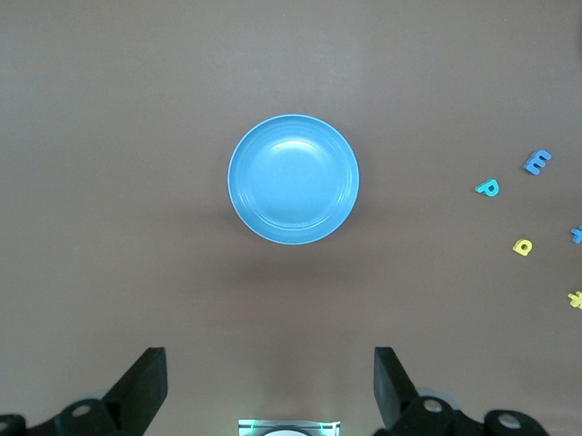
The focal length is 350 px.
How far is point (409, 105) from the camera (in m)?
0.53
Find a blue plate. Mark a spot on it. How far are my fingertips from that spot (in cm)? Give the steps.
Where the fingertips would meet: at (271, 355), depth ≈ 16.4 cm
Blue plate: at (294, 174), depth ≈ 54.7 cm
Ahead = object depth - fingertip depth = 54.7 - 16.4 = 38.3 cm
Right of the fingertips ≈ 1.1 cm
Down from the fingertips ≈ -13.5 cm
Straight-line distance = sqrt(ahead^2 + right^2 + down^2) = sqrt(38.3^2 + 1.1^2 + (-13.5)^2) = 40.6 cm
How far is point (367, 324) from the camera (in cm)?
61.7
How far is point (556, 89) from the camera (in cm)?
52.5
